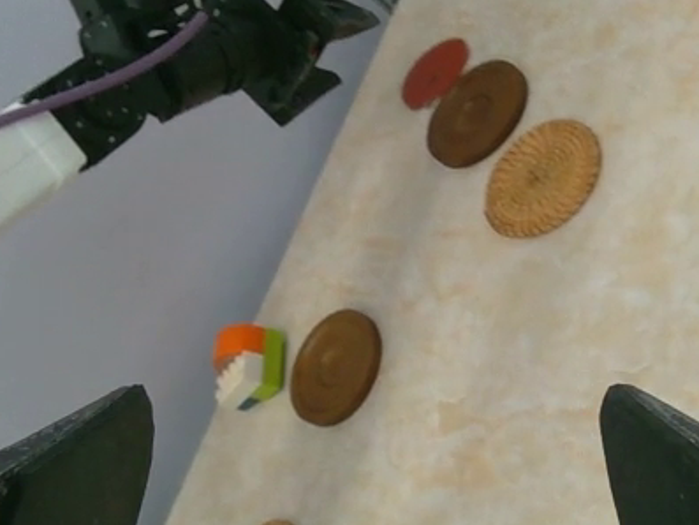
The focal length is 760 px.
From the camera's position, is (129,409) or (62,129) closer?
(129,409)

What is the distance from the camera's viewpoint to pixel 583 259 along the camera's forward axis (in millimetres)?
545

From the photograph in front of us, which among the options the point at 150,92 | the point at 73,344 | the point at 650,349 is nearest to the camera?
the point at 650,349

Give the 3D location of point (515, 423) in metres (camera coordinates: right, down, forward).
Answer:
(0.117, 0.114, 0.528)

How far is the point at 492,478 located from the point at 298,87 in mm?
354

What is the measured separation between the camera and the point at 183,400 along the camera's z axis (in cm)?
86.3

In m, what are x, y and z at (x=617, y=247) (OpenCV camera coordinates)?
(0.190, -0.011, 0.529)

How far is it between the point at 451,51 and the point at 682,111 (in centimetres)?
30.0

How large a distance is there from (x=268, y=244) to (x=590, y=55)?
43.1 centimetres

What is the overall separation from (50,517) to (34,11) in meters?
0.737

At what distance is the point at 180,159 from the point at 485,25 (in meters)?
0.349

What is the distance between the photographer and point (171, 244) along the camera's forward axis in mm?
839

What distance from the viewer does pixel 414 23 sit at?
86.8cm

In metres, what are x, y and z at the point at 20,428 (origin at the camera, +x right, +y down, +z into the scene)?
(-0.324, 0.165, 0.764)

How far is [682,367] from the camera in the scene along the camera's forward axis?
0.453 m

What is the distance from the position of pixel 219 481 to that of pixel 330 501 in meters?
0.170

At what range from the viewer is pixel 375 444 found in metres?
0.619

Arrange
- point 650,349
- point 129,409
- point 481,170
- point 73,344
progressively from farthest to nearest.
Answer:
point 73,344 > point 481,170 > point 650,349 > point 129,409

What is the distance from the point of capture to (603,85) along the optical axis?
1.998ft

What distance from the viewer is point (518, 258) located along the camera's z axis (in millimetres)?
595

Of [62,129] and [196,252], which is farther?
[196,252]

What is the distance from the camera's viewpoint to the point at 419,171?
73.9cm

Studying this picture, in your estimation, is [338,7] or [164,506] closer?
[338,7]
